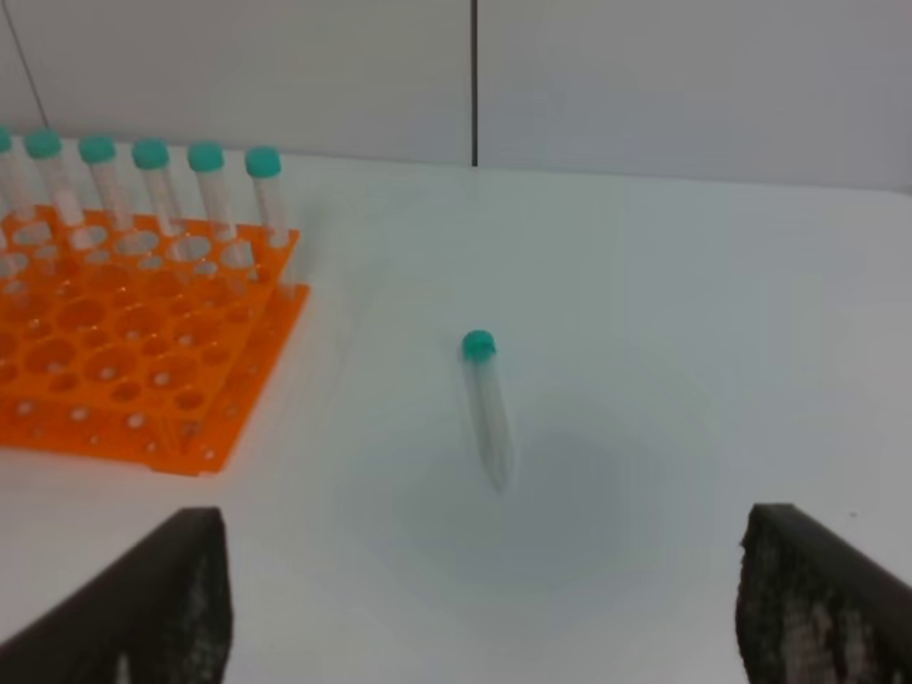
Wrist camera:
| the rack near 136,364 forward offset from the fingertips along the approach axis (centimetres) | 34.4 |
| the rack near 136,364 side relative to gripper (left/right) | left |
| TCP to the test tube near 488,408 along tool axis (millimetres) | 359 |
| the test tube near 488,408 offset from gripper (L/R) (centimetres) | 2.5 to the right |
